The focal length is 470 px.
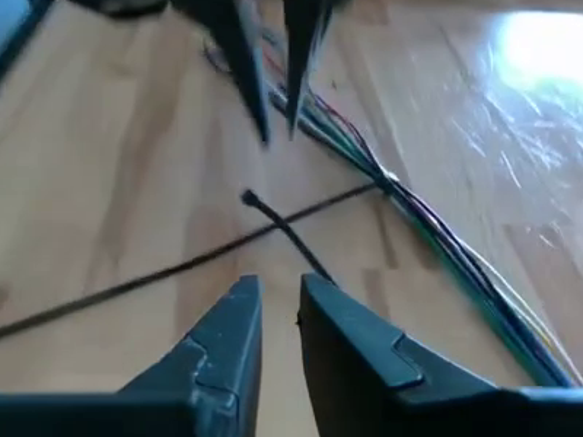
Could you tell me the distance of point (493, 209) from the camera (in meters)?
0.285

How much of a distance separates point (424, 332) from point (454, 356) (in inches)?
0.59

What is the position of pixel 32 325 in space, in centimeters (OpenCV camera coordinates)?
(-11.2, 4.6, 19.3)

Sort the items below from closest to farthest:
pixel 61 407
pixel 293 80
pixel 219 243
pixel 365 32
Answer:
1. pixel 61 407
2. pixel 293 80
3. pixel 219 243
4. pixel 365 32

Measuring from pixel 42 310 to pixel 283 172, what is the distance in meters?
0.152

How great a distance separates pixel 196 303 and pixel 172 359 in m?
0.152

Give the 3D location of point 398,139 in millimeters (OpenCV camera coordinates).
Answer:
(70, -53, 322)

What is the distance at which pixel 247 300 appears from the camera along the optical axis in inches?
3.43

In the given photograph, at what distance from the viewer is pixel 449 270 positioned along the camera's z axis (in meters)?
0.248

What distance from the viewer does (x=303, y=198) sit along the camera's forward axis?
270 mm

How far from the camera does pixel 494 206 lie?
28.7cm

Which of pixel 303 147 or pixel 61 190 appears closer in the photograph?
pixel 61 190

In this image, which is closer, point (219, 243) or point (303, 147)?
point (219, 243)

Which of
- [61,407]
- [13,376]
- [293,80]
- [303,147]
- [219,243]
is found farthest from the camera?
[303,147]

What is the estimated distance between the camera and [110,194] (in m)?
0.252

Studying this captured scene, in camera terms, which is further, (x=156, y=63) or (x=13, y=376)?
(x=156, y=63)

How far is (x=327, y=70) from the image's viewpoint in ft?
1.232

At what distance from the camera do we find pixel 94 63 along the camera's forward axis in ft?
1.124

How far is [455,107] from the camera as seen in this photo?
35.9 centimetres

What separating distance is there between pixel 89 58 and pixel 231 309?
332 mm

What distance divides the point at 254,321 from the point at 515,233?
0.765 ft

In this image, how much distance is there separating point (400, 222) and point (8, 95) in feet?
0.883

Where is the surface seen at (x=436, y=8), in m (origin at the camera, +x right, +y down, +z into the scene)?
(0.143, -0.210, 0.485)
